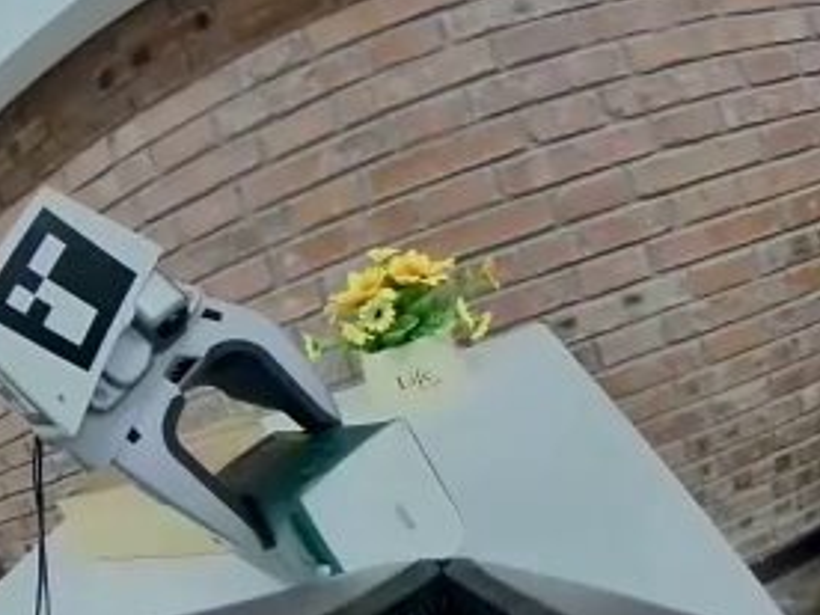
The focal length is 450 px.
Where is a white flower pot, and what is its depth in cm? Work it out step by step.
Position in the image: (420, 375)
Endpoints: (367, 388), (464, 363)
Apparent size = sqrt((464 - 367)^2 + (388 - 363)^2) = 100 px
True size: about 11.9 cm
Depth = focal length * true size / apparent size = 450 * 11.9 / 100 = 53.5 cm
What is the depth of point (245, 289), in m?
0.665
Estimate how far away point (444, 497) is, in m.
0.235
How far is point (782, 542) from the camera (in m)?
0.806
